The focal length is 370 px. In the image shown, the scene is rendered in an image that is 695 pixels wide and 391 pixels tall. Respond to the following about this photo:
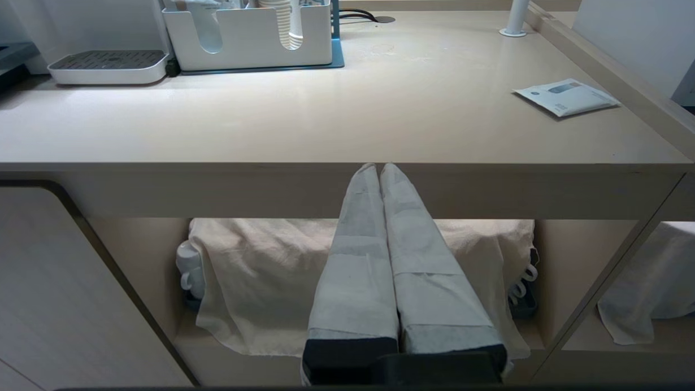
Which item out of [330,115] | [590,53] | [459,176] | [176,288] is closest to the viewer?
[459,176]

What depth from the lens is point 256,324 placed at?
801 millimetres

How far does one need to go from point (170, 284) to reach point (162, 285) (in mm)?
32

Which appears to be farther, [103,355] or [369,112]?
[103,355]

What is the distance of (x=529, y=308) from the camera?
0.80m

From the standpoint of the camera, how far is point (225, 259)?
762mm

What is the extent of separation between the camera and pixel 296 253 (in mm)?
763

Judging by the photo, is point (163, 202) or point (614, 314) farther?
point (614, 314)

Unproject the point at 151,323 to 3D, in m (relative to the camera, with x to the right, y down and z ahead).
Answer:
(-0.381, 0.248, 0.709)

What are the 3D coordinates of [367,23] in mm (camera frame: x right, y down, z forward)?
(47, -409, 875)

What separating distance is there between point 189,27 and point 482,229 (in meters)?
0.64

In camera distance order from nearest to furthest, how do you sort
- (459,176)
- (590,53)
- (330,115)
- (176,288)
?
1. (459,176)
2. (330,115)
3. (590,53)
4. (176,288)

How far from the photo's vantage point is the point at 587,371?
82.9 cm

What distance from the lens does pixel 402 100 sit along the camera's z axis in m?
0.57

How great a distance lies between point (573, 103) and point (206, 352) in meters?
0.85

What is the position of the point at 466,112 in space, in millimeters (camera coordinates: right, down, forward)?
(173, -121, 537)

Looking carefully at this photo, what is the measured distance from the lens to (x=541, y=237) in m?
0.78

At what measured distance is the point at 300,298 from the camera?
79.0 centimetres

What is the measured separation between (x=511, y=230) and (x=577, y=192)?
0.896ft

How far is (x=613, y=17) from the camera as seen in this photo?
2.063ft

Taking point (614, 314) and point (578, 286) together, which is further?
point (614, 314)

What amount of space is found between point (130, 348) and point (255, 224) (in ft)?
1.23

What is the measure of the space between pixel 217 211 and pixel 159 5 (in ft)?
1.25
